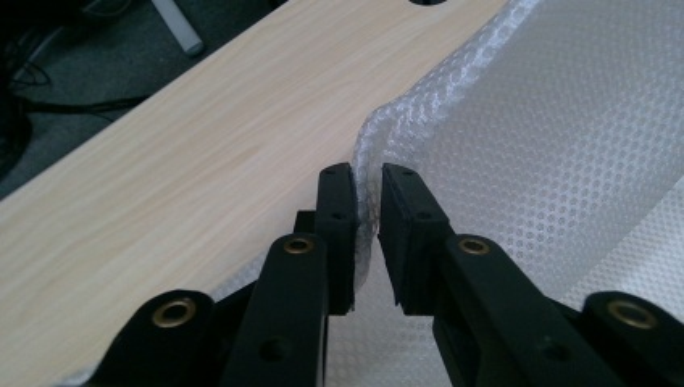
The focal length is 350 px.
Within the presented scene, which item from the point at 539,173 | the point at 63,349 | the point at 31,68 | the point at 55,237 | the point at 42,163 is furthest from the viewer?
the point at 31,68

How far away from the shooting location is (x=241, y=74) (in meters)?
0.30

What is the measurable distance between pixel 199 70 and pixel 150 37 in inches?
48.90

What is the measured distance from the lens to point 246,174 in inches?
10.53

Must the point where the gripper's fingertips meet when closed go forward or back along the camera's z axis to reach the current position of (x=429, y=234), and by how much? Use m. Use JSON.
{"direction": "back", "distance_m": 0.031}

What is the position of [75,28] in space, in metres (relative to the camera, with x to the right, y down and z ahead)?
(-1.071, -0.664, 1.391)

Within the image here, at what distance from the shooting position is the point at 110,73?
50.08 inches

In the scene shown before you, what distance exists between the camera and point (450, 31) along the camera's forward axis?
0.934 feet

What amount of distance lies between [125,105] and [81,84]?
226 millimetres

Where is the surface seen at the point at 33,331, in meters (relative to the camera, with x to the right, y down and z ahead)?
(-0.222, 0.099, 0.250)

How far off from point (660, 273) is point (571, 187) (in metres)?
0.09

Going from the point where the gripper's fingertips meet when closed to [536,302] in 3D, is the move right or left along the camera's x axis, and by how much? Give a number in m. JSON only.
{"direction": "right", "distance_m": 0.023}

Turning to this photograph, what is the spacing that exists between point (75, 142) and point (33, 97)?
1.000 ft

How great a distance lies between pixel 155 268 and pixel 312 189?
127mm

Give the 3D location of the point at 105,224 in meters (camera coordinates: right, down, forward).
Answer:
(-0.185, 0.024, 0.272)

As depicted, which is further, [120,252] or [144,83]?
[144,83]

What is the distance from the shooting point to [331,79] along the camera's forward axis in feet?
0.94

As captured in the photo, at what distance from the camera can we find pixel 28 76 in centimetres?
133.8

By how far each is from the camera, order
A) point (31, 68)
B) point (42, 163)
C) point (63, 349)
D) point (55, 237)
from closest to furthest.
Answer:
1. point (63, 349)
2. point (55, 237)
3. point (42, 163)
4. point (31, 68)

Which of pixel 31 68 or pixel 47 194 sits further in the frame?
pixel 31 68

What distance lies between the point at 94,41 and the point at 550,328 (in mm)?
1740

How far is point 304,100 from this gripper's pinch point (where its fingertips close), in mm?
193

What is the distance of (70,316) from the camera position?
9.81 inches

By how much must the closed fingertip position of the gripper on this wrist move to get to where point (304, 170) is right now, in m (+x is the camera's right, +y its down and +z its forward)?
(-0.038, -0.020, 0.149)

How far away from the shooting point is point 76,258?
0.871ft

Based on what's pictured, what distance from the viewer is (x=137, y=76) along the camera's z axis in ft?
4.08

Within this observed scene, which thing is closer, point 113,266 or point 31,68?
point 113,266
